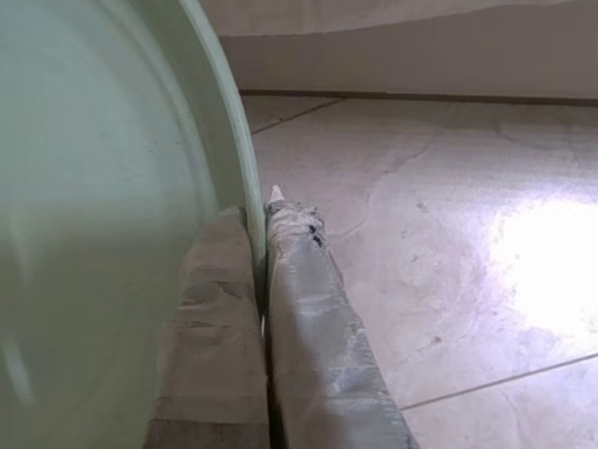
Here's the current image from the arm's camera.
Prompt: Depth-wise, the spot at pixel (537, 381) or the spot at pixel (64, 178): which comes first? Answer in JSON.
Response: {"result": "spot at pixel (64, 178)"}

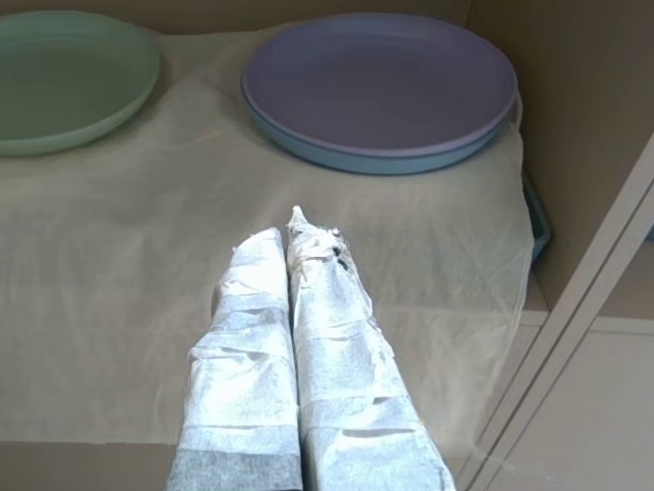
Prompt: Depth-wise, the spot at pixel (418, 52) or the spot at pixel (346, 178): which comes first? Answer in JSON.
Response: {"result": "spot at pixel (346, 178)"}

